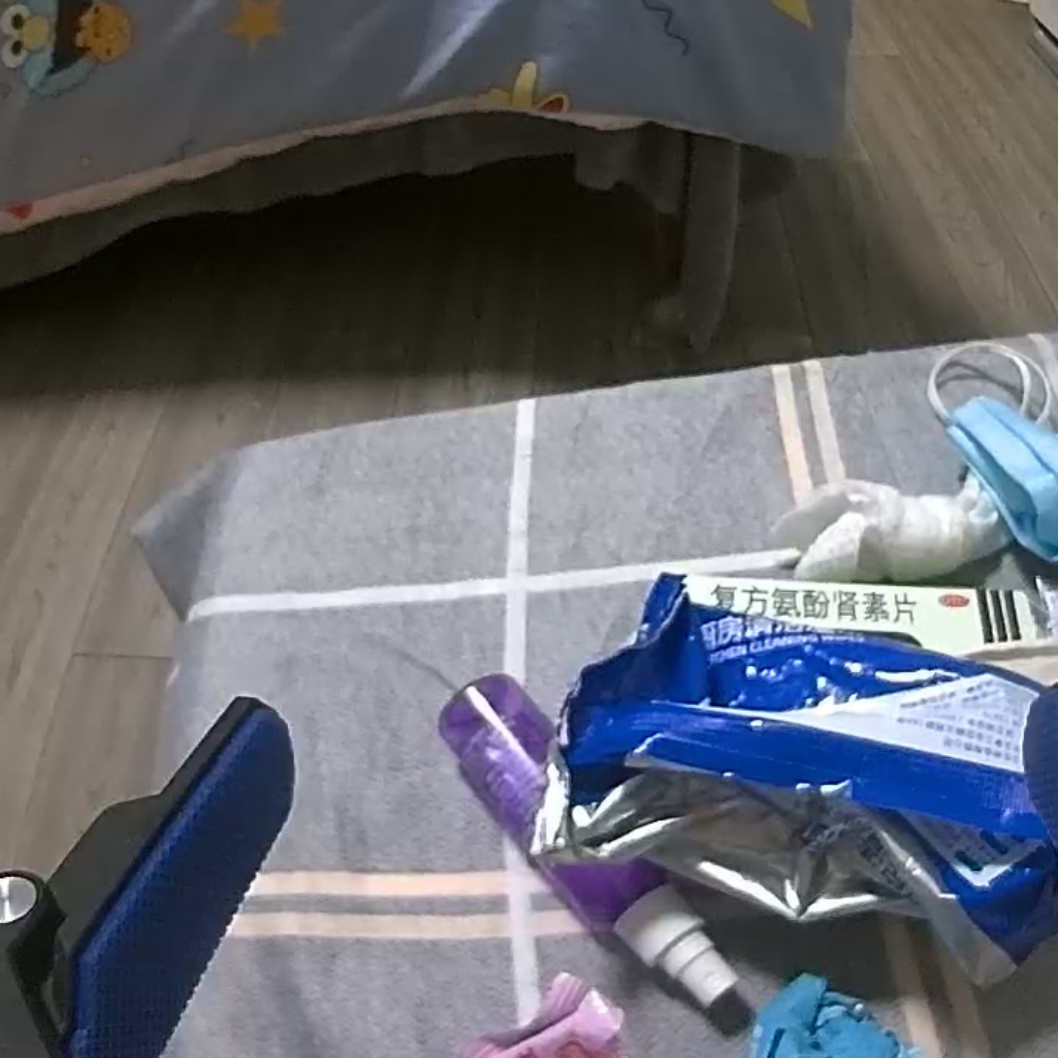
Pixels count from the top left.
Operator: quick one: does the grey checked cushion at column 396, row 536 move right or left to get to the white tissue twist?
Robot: right
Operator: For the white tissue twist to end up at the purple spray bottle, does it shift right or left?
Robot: left
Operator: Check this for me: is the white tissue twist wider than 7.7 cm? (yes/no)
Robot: no
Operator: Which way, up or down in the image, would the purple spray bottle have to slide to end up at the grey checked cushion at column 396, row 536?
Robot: up
